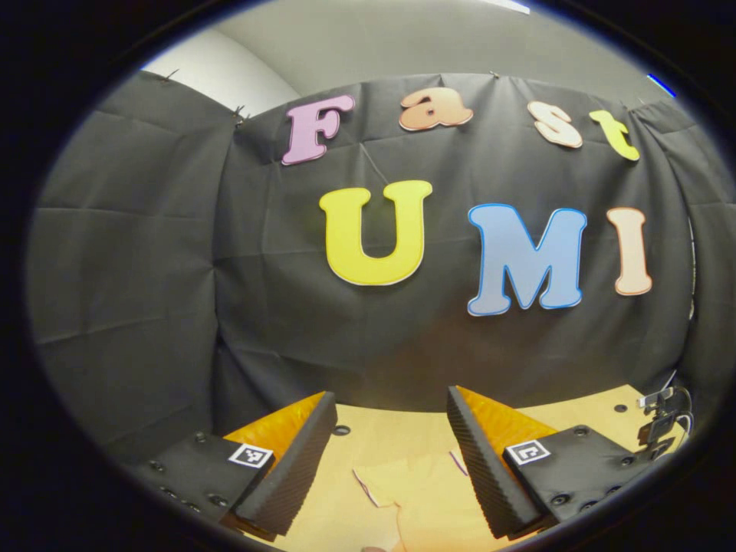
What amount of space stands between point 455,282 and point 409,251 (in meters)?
0.16

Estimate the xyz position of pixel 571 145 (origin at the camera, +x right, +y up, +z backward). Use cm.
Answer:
(63.5, 49.5, -46.9)

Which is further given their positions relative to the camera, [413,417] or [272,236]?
[272,236]

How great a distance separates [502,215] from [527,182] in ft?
0.49

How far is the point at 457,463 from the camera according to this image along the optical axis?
1.273 feet

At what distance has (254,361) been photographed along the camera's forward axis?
0.79 meters

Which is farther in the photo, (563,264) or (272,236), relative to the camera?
(272,236)

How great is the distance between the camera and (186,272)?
2.458ft

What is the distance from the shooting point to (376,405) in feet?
2.26

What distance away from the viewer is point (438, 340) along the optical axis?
645 mm

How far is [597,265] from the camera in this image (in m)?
0.50

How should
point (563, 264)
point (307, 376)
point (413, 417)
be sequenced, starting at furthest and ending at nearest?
point (307, 376)
point (413, 417)
point (563, 264)

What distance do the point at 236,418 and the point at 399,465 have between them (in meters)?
0.83

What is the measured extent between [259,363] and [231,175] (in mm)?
874

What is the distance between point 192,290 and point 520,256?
1.12 meters

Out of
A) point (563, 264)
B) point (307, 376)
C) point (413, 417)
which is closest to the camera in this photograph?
point (563, 264)

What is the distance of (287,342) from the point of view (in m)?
0.76

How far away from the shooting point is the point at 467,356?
625 mm

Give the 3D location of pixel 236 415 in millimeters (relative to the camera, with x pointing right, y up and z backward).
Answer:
(-618, -700, -825)

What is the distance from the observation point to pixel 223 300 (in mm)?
826

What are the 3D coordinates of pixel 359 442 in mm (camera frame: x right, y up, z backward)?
(-35, -509, -519)

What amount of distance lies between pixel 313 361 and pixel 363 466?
0.41 m
